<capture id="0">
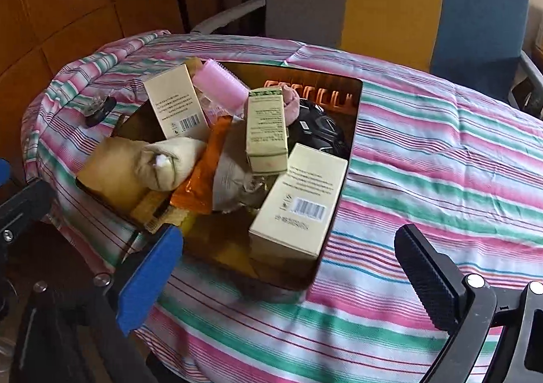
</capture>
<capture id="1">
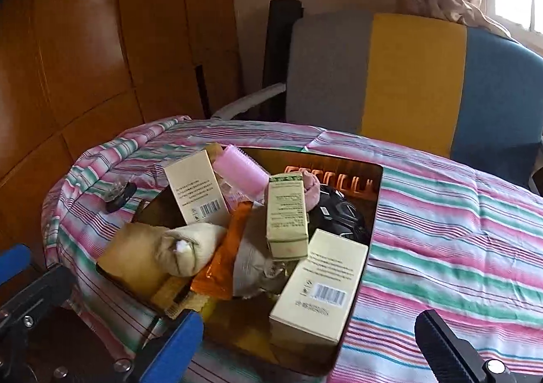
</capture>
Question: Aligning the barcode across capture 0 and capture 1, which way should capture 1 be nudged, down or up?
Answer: up

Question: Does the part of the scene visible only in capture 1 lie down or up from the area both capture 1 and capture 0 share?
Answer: up

